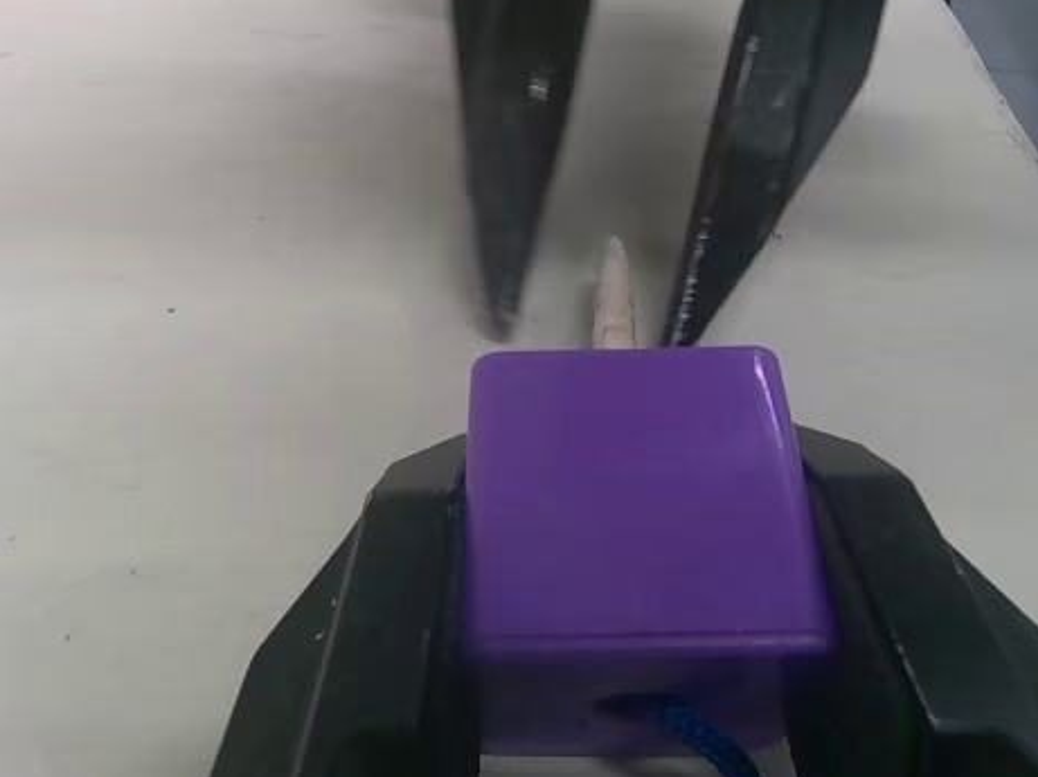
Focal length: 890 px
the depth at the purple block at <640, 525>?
74 mm

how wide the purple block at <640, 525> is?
29 mm

